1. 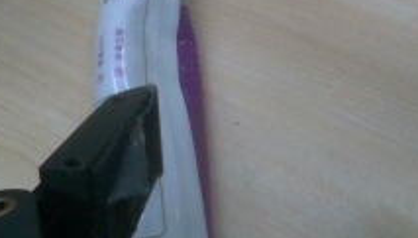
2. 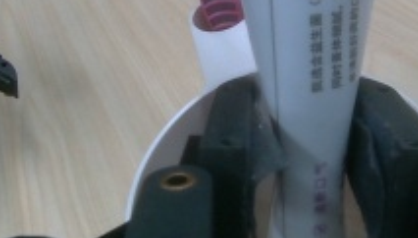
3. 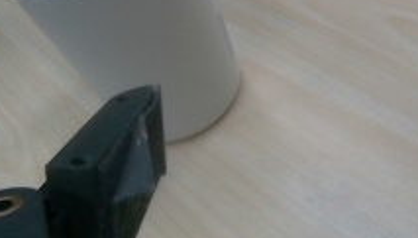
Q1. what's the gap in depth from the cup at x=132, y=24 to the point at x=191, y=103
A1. 4.2 centimeters

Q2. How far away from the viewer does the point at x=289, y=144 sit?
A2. 19.9 centimeters

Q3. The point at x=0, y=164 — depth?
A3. 25.6 centimeters

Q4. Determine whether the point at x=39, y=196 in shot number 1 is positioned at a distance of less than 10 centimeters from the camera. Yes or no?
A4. Yes

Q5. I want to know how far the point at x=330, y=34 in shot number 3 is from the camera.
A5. 23.2 centimeters

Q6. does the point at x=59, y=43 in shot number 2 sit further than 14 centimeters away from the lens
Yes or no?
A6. Yes

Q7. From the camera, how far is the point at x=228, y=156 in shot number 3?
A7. 20.6 centimeters

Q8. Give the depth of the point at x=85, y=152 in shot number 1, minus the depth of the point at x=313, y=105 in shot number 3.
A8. -13.9 centimeters

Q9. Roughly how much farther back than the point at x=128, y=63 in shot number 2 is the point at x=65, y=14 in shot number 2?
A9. 5.9 centimeters

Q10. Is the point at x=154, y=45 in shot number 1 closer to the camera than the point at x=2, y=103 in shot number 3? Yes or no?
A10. Yes

